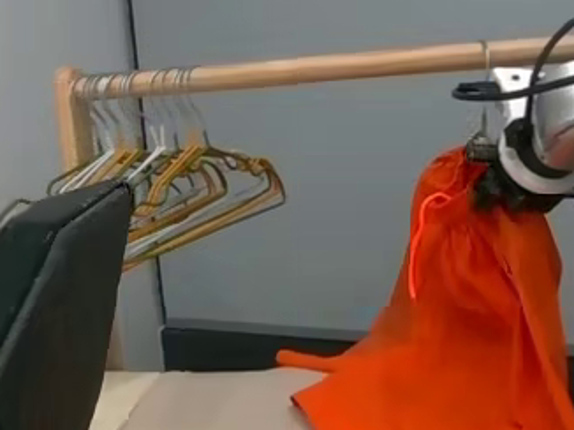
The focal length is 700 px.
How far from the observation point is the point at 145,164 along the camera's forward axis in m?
0.714

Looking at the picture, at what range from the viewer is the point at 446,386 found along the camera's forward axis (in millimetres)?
558

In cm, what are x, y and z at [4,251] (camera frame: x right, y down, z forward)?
(-3.1, 0.4, 7.6)

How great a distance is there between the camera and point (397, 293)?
0.628 m

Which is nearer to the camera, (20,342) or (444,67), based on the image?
(20,342)

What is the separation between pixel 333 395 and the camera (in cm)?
59.4

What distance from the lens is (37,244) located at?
7.7 centimetres

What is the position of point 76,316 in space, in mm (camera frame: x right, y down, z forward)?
(-24, 12, 82)

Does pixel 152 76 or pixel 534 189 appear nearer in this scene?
pixel 534 189

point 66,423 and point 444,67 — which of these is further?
point 444,67

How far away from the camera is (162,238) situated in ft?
2.319

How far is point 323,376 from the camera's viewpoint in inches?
26.62

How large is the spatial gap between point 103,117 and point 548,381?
1.651 feet

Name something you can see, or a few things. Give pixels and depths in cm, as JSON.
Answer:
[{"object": "shorts", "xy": [474, 397], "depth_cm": 54.0}]

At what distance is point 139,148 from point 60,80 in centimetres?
11.2

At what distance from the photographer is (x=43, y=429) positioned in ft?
0.241

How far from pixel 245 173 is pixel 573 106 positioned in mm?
432

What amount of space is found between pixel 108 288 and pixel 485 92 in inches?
17.32
